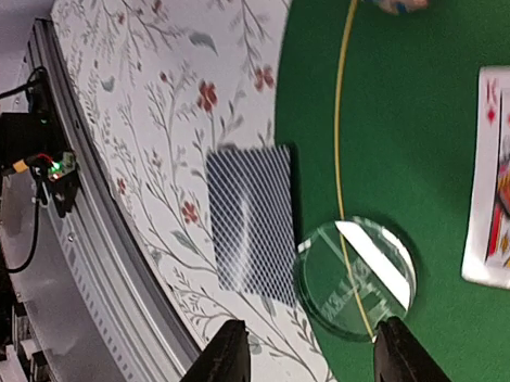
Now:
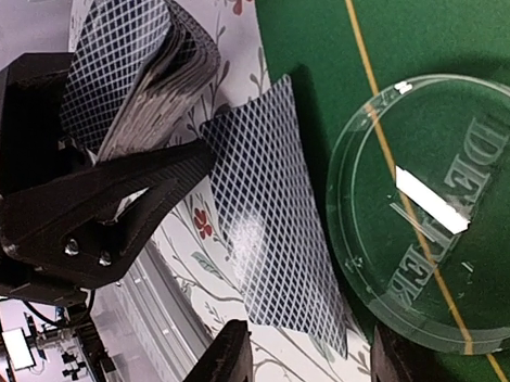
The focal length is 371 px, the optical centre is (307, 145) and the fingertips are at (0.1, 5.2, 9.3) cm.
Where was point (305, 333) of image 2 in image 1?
[259, 296]
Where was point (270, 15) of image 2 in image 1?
[284, 107]
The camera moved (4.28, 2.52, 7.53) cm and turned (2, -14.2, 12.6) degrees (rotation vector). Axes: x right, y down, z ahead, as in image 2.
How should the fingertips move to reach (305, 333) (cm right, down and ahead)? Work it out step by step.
In image 1: (259, 296)
Lens distortion: noticeable, but triangulation still works here
With the camera's turn undone = (259, 296) rotated by (-2, 14.2, -12.6) degrees = (387, 310)
Disparity in x = 387 - 305 = 82 px
Pixels from centre = 387 - 307 = 80 px
Depth = (focal length · move right - pixels from centre · move ahead) / disparity = (371 · 4.28 - 80 · 7.53) / 82 = (1587.88 - 602.4) / 82 = 985.48 / 82 = 12.0 cm
Right of the camera ≈ -0.1 cm
Down from the camera ≈ 6.7 cm
From the fingertips = (right, down, depth) - fingertips = (-0.1, 6.7, 12.0) - (0.1, 5.2, 9.3) = (-0.2, 1.5, 2.7) cm
Between the fingers? no
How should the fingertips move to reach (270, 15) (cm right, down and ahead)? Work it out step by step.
In image 1: (284, 107)
Lens distortion: small
With the camera's turn undone = (284, 107) rotated by (-2, 14.2, -12.6) degrees = (369, 115)
Disparity in y = 115 - 15 = 100 px
Pixels from centre = 115 - 145 = -30 px
Depth = (focal length · move down - pixels from centre · move ahead) / disparity = (371 · 2.52 - (-30) · 7.53) / 100 = (934.92 - (-225.9)) / 100 = 1160.82 / 100 = 11.6 cm
Right of the camera = (x - centre x) · depth / focal length = (270 - 307) · 11.6 / 371 = -1.2 cm
Down from the camera = (y - centre y) · depth / focal length = (15 - 145) · 11.6 / 371 = -4.1 cm
From the fingertips = (right, down, depth) - fingertips = (-1.2, -4.1, 11.6) - (0.1, 5.2, 9.3) = (-1.3, -9.3, 2.3) cm
Between the fingers? no
